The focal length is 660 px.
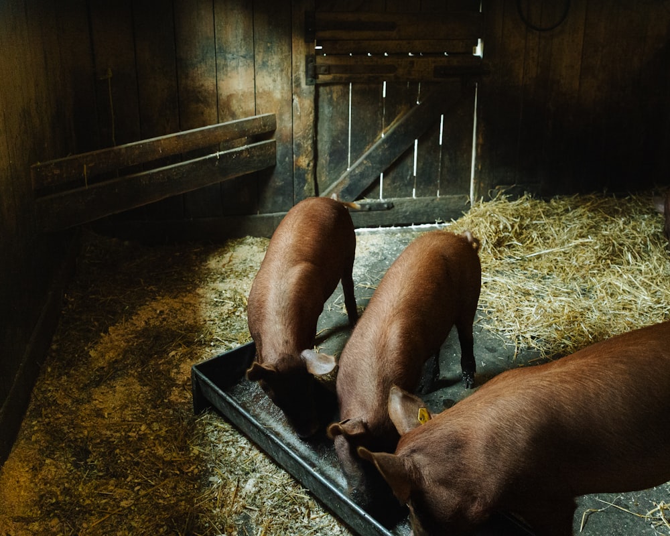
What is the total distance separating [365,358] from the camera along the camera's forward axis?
124 inches

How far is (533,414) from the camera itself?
2.47 m

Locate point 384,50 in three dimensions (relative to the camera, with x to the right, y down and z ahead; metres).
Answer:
(0.46, -2.04, 6.20)

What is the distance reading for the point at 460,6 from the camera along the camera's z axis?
6301 millimetres

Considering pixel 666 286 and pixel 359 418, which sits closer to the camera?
pixel 359 418

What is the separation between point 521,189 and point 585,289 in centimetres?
203

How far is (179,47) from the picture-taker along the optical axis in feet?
18.8

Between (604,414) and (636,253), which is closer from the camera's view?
(604,414)

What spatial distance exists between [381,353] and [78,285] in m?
3.01

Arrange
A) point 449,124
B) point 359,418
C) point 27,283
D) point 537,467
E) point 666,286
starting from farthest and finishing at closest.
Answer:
point 449,124 > point 666,286 > point 27,283 > point 359,418 > point 537,467

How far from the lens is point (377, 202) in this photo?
670 centimetres

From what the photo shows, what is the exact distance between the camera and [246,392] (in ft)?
13.0

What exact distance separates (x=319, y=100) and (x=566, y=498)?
462 cm

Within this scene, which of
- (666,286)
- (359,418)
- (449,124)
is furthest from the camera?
(449,124)

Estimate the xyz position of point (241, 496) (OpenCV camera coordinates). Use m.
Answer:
(-0.45, 1.11, 3.22)

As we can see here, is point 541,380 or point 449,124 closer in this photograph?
point 541,380

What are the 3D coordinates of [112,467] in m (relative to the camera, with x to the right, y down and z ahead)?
(-1.13, 1.01, 3.36)

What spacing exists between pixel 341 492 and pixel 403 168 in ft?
14.5

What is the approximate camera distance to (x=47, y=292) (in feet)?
14.5

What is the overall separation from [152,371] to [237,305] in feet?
3.33

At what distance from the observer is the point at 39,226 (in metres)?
4.39

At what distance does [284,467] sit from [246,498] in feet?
0.77

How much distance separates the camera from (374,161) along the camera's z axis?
259 inches
